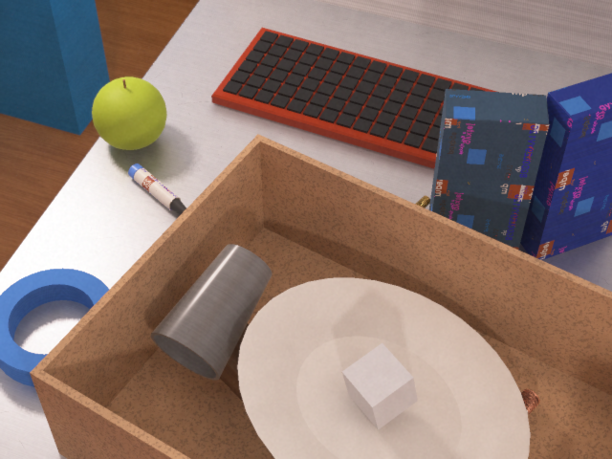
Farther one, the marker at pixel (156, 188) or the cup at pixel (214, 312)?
the marker
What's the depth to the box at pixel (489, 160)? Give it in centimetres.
87.5 centimetres
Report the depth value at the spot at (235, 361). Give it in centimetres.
85.3 centimetres
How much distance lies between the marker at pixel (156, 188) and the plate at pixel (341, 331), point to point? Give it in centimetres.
27.6 centimetres
